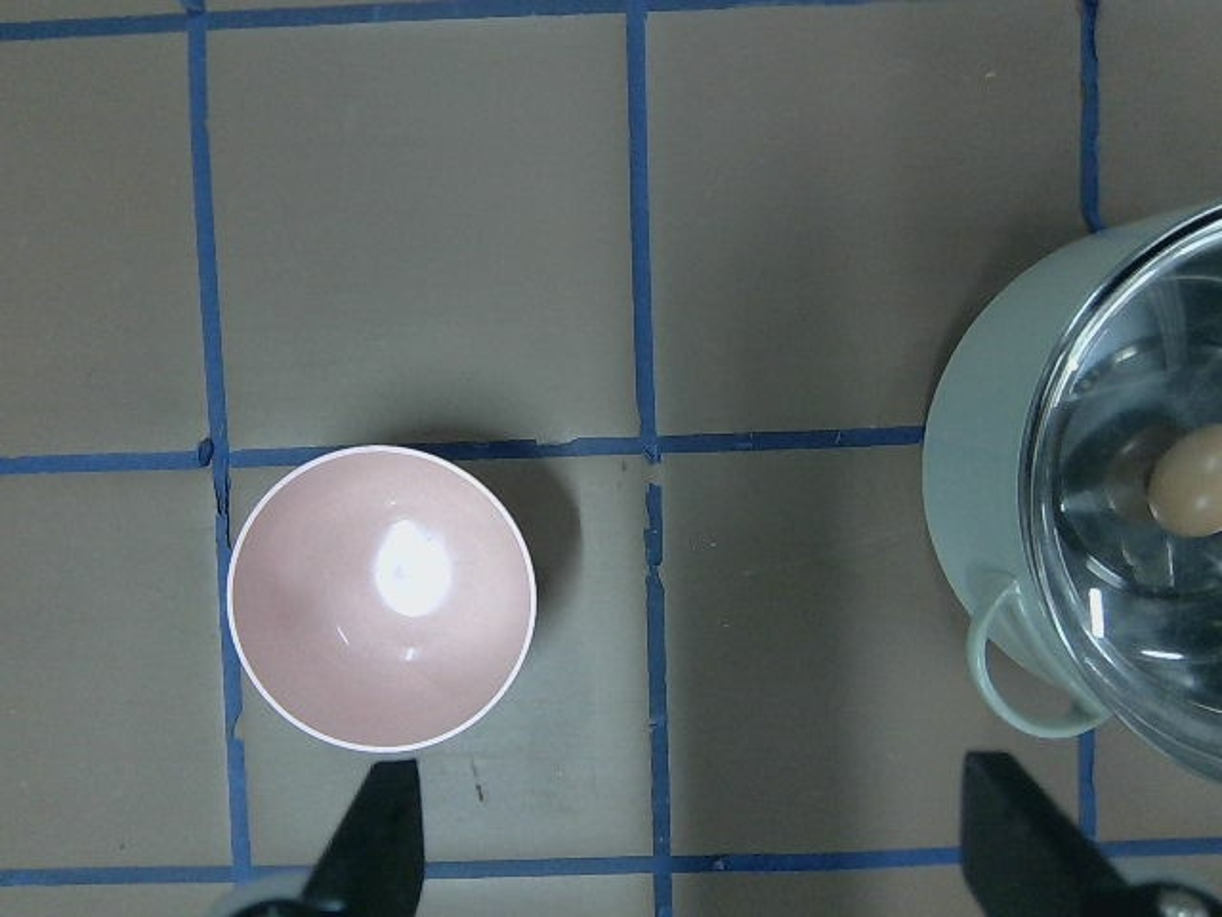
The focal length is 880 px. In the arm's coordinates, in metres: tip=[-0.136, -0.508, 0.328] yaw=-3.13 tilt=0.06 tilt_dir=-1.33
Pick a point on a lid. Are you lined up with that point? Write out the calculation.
Lid: pixel (1121, 488)
Going straight down, the gripper lands at: (647, 537)
Error right in the picture ≈ 0.214 m
Error up in the picture ≈ 0.034 m
Picture right, in the arm's axes = (cos(yaw), sin(yaw)) = (cos(-3.13), sin(-3.13)) = (-1.000, -0.012)
Picture up, in the arm's axes = (-sin(yaw), cos(yaw)) = (0.012, -1.000)
Move = error right × picture right + error up × picture up = 0.214 × (-1.000, -0.012) + 0.034 × (0.012, -1.000) = (-0.214, -0.037) m
Goal = tip + move = (-0.136, -0.508) + (-0.214, -0.037) = (-0.350, -0.545) m
Length of the move = √((-0.214)² + (-0.037)²) = 0.217 m
Lined up (within 0.02 m)? 0.217 ≥ 0.02, so no
